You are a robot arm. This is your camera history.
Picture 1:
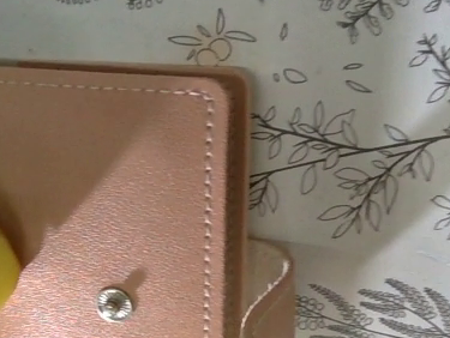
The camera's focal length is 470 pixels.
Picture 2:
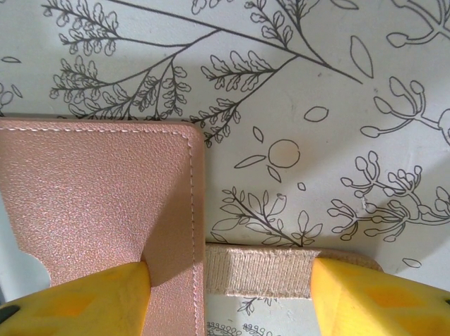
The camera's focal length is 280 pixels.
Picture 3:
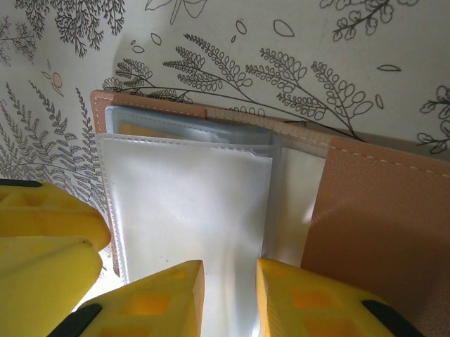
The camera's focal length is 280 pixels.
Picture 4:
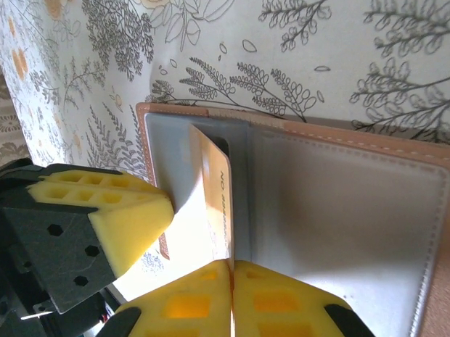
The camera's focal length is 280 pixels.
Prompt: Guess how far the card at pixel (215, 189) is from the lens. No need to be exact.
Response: 4 inches

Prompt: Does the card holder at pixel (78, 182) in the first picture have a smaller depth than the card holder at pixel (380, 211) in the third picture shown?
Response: No

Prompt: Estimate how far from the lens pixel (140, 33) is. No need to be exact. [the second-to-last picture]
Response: 4 inches

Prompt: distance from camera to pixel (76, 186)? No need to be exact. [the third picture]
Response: 6 inches

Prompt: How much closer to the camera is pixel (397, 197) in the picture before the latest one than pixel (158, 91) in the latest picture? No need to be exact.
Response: 3 inches

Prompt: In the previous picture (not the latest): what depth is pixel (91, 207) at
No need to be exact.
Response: 4 inches

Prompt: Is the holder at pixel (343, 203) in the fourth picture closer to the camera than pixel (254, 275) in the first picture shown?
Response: Yes

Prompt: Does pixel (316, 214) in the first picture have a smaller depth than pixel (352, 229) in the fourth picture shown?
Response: No

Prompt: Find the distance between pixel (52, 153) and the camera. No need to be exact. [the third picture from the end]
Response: 3 inches

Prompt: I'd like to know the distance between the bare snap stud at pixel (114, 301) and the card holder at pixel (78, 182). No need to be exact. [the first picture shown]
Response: 1 inch

